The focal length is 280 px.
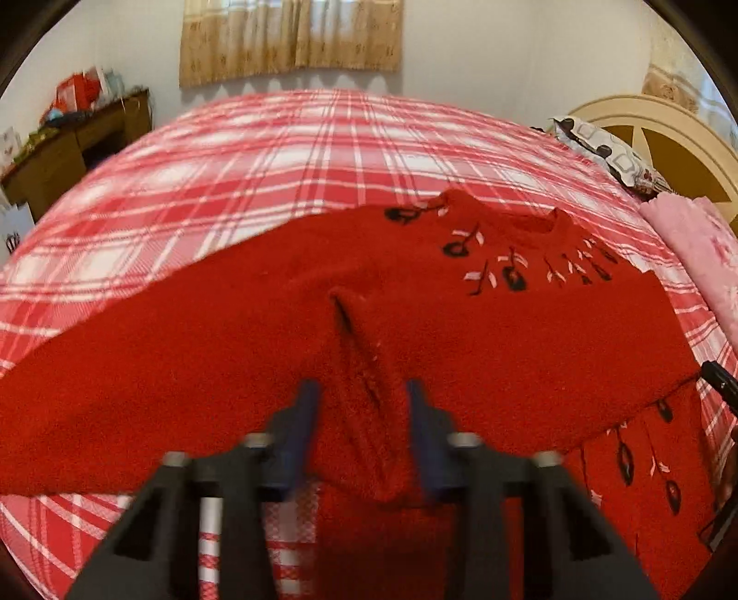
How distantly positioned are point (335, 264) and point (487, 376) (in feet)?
0.357

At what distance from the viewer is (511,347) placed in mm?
144

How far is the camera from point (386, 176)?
27.5 centimetres

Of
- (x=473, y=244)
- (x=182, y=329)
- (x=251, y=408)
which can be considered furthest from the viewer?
(x=473, y=244)

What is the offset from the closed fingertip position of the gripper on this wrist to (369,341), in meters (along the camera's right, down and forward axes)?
(0.004, -0.022, 0.002)

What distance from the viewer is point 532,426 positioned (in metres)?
0.113

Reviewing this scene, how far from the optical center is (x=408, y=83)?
1412 millimetres

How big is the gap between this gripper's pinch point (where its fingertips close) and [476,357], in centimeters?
6.2

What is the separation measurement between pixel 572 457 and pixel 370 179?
0.937 feet

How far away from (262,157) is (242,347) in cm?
28.4

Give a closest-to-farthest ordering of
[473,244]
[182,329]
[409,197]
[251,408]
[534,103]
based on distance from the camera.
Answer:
[251,408] < [182,329] < [473,244] < [409,197] < [534,103]

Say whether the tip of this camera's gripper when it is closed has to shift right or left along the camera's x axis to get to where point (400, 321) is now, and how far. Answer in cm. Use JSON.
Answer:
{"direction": "right", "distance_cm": 2.1}

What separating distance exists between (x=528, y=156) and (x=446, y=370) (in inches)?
22.99

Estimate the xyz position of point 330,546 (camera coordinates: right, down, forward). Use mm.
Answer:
(-11, 87, 78)

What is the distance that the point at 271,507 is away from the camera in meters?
0.089

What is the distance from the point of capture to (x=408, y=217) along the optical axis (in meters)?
0.216

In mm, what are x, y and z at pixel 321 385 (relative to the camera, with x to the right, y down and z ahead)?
(-17, 30, 117)

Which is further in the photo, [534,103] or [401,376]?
[534,103]

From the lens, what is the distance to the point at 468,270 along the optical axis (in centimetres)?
18.3

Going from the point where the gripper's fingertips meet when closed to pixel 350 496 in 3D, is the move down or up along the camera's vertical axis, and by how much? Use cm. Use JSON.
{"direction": "down", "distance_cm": 3.5}

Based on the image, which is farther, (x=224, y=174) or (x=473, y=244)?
(x=224, y=174)

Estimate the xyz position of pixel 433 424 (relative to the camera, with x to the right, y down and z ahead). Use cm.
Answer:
(2.4, 3.7, 8.7)

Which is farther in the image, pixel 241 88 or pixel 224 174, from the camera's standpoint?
pixel 241 88

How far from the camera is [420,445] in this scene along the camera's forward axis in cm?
8.1

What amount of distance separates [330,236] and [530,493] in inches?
7.19

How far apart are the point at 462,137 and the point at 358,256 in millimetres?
470

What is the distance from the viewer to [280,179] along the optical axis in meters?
0.258
